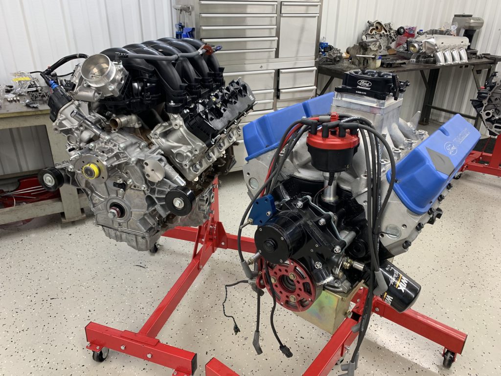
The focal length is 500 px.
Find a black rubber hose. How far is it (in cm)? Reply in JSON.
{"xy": [64, 62], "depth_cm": 184.1}
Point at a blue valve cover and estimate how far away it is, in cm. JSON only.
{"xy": [433, 164], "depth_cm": 135.0}
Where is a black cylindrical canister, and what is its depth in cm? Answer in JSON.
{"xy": [398, 288], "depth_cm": 147.7}
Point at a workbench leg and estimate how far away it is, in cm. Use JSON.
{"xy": [66, 188], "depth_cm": 249.9}
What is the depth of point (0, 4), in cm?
249.8
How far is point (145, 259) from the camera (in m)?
2.389
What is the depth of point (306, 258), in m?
1.448
